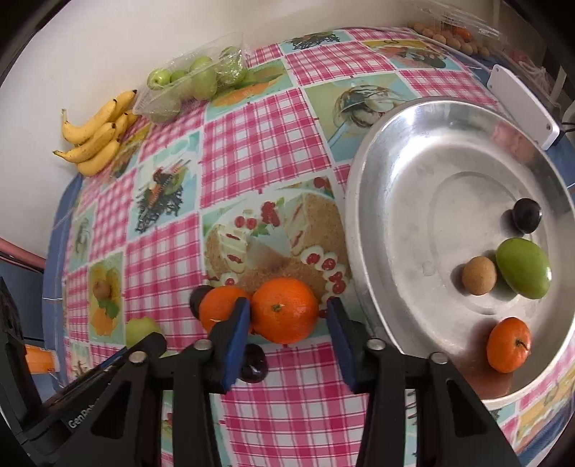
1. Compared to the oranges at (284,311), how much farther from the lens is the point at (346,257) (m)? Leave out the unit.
0.030
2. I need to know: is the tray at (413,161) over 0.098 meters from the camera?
yes
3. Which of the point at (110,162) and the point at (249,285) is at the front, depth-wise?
point at (249,285)
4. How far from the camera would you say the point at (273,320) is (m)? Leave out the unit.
0.111
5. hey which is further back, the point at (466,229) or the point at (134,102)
point at (134,102)
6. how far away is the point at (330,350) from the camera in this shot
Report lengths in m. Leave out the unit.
0.127
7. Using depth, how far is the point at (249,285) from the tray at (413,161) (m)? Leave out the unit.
0.156
